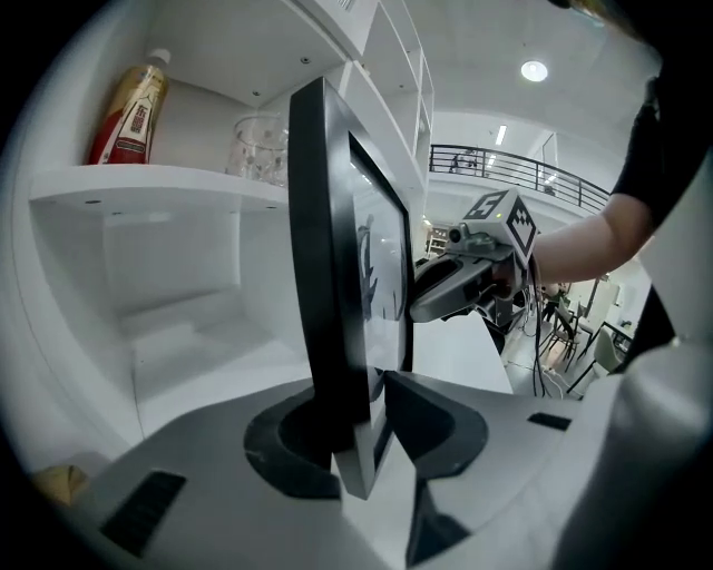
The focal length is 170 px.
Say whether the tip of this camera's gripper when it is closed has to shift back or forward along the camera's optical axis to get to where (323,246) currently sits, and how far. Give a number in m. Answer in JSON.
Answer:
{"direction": "back", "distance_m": 0.054}

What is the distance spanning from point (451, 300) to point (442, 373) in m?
0.217

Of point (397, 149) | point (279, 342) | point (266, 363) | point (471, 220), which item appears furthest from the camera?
point (397, 149)

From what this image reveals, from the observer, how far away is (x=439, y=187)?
3390 millimetres

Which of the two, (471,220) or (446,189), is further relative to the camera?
(446,189)

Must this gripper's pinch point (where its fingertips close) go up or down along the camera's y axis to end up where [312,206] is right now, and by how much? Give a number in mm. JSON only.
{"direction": "up", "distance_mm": 82}

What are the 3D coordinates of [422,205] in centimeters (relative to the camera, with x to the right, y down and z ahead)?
(31.1, -41.1, 74.7)

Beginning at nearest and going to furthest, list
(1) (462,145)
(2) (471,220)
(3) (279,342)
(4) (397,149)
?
(2) (471,220), (3) (279,342), (4) (397,149), (1) (462,145)

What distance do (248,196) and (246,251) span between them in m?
0.219

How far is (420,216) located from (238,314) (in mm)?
833

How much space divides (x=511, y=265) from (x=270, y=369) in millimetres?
348

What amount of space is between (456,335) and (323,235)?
0.498 m

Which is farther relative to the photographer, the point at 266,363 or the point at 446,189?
the point at 446,189

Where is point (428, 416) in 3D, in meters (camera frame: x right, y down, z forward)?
(0.033, 0.061, 0.065)

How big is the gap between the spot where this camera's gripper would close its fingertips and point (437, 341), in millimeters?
352

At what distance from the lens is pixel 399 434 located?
3.46 inches

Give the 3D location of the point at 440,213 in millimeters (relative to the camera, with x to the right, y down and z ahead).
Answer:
(2247, -2102, 4163)

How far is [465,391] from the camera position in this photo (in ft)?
0.221

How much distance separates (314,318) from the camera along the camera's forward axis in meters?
0.061

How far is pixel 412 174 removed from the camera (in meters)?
0.563

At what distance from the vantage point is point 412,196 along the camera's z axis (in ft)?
2.470

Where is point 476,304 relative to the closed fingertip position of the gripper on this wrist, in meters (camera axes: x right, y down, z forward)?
(0.142, -0.033, 0.080)

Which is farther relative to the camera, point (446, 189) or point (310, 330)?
point (446, 189)

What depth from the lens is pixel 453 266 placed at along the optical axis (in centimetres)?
18.4

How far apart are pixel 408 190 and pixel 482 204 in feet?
2.314

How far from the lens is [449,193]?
10.900ft

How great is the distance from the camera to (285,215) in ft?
0.728
